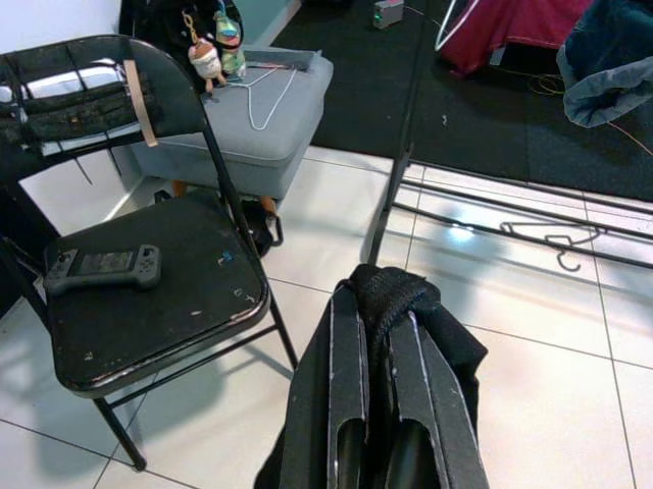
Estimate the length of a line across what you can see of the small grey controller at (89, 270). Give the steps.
Real size ≈ 20.0 cm
Edge pixels: (47, 274), (160, 265)
Size in the image = √((160 - 47)² + (274 - 265)²) = 113 px
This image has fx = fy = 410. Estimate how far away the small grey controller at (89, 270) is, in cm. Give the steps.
Distance = focal length × real size / size in the image = 410 × 20.0 / 113 = 72.6 cm
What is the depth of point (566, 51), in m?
0.779
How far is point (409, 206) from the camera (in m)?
1.328
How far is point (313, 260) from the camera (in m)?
1.193
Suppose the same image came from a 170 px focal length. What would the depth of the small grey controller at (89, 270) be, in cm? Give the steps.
Distance = focal length × real size / size in the image = 170 × 20.0 / 113 = 30.1 cm
